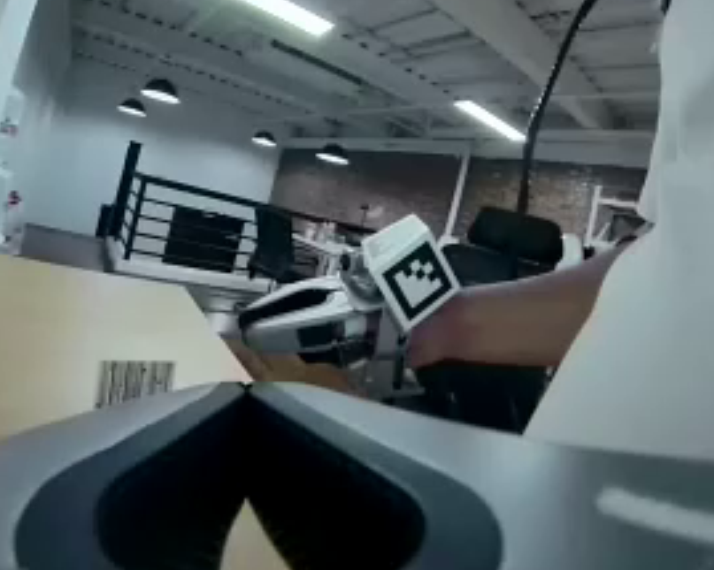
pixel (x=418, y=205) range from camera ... 5.06 m
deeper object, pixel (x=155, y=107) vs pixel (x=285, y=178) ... pixel (x=285, y=178)
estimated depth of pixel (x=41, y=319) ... 0.63 m
